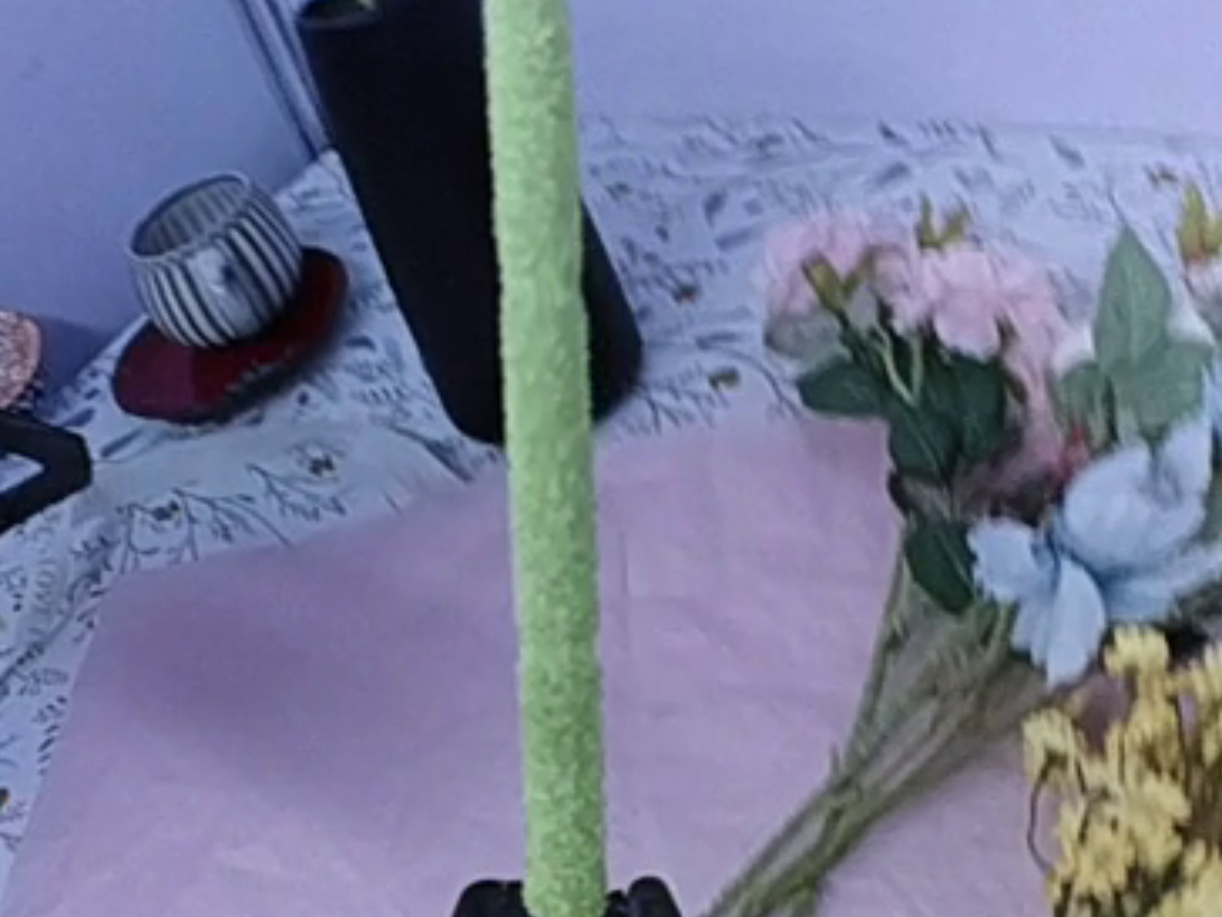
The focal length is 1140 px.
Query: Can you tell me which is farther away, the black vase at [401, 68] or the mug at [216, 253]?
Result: The mug
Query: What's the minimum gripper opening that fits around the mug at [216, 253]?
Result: 9.5 cm
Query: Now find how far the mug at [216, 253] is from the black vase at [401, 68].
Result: 23.8 cm
